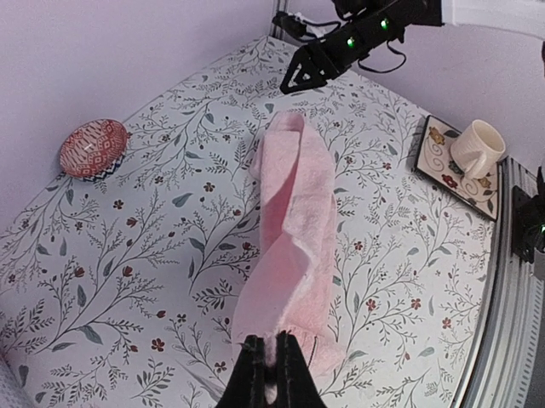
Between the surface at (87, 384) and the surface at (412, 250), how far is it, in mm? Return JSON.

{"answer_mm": 493}

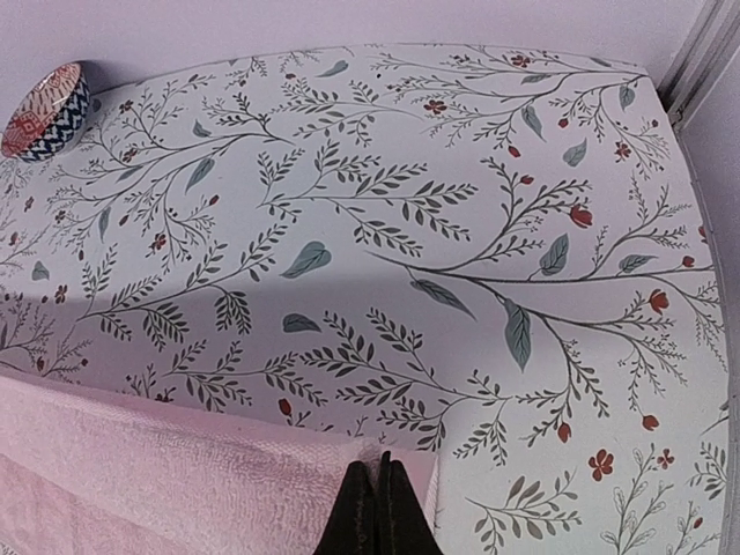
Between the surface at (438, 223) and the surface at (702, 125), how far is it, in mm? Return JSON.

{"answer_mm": 277}

